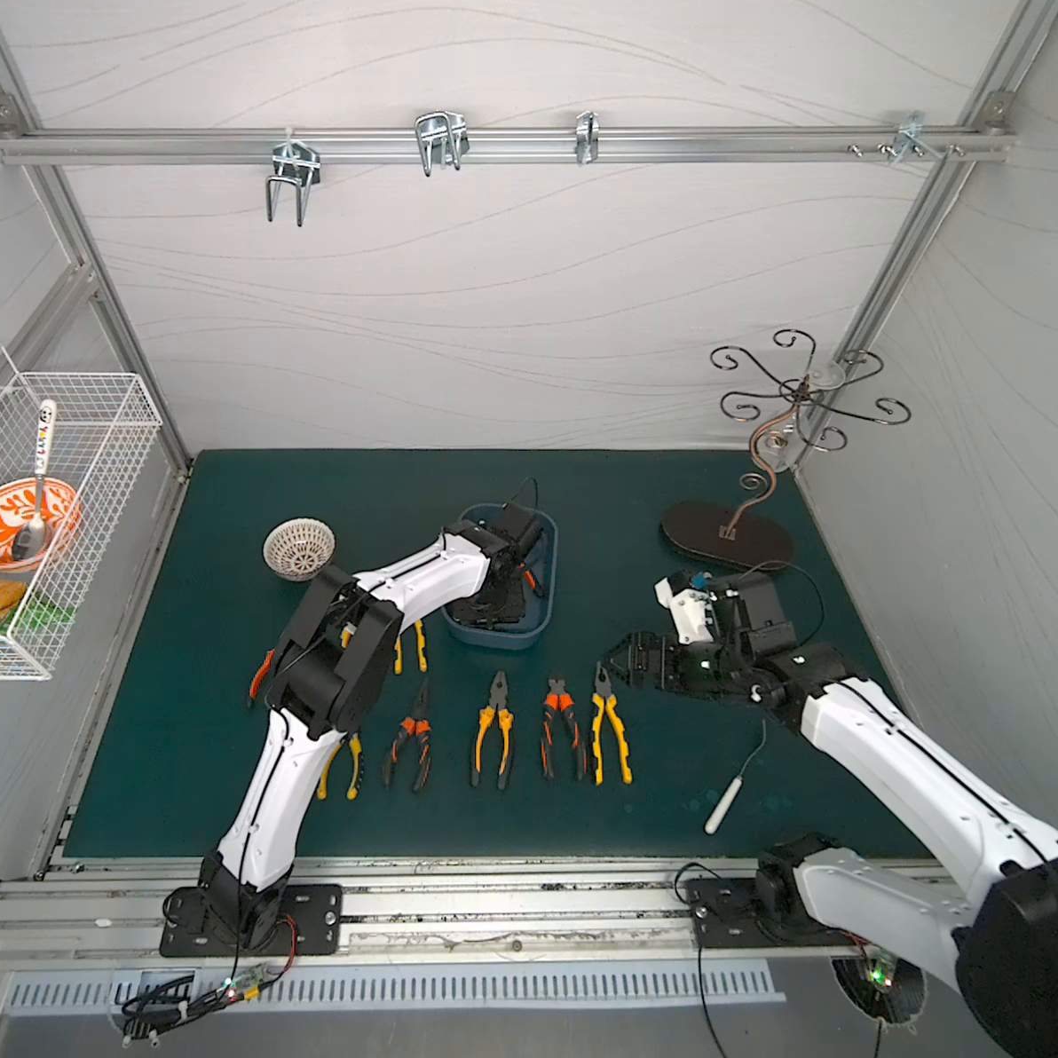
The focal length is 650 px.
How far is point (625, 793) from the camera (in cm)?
84.8
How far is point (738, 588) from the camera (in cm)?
65.4
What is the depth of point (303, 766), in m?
0.600
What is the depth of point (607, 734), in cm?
89.5
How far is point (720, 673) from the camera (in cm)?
69.3
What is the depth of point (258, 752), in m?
0.623
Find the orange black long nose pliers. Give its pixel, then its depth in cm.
(410, 727), 88.5 cm
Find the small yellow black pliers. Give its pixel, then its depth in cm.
(604, 700), 91.4 cm
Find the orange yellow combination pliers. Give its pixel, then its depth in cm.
(498, 706), 90.9 cm
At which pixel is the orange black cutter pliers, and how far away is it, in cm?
(558, 701), 91.2 cm
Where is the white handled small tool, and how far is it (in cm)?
(736, 784), 84.0 cm
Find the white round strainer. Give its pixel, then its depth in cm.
(300, 548), 108.2 cm
